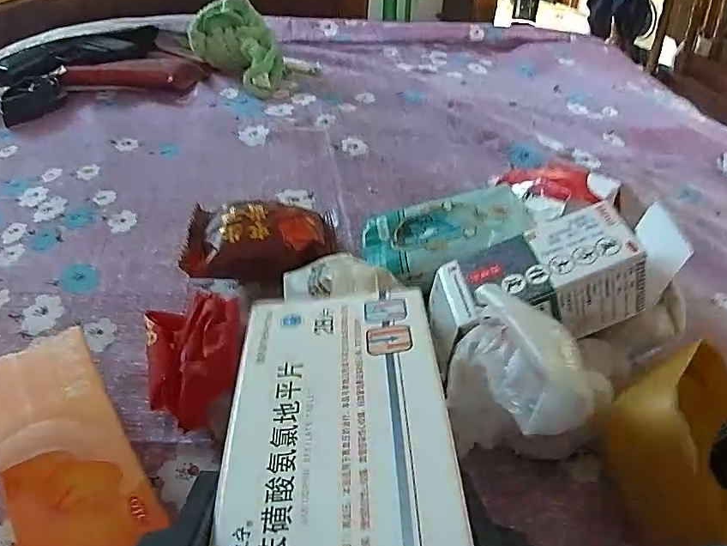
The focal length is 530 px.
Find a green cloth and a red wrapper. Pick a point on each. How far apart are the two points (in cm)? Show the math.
Green cloth: pixel (230, 33), depth ≈ 43.4 cm
Red wrapper: pixel (196, 347), depth ≈ 15.9 cm
Offset across the image ≈ 30.4 cm
Depth offset = 43.4 − 15.9 = 27.5 cm
Distance = √(offset across the image² + depth offset²) = √(30.4² + 27.5²) = 41.0 cm
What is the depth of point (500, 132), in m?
0.38
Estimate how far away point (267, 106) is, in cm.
39.5
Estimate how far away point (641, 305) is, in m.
0.18
